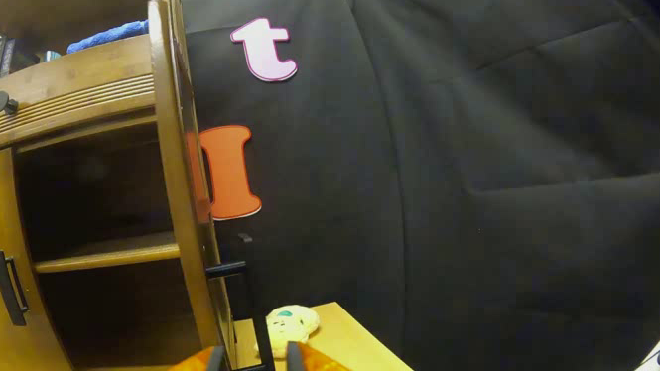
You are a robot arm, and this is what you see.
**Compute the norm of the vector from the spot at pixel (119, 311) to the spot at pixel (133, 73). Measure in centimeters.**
Roughly 66.3 cm.

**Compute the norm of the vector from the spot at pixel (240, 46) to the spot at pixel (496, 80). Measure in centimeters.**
Roughly 79.7 cm.

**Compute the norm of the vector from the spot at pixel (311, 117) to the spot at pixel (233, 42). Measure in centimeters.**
Roughly 39.5 cm.

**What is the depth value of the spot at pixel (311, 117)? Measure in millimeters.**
1004 mm, roughly.

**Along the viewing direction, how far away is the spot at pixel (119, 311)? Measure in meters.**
About 0.617 m from the camera.

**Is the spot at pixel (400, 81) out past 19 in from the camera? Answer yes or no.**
yes

